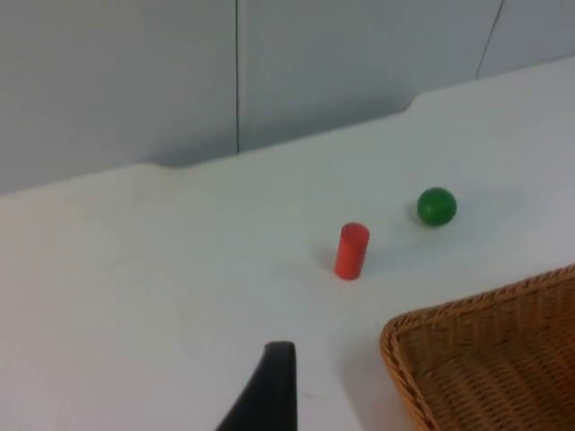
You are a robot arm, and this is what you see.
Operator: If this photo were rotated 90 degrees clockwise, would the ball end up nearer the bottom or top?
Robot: bottom
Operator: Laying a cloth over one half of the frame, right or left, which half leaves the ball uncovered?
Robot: left
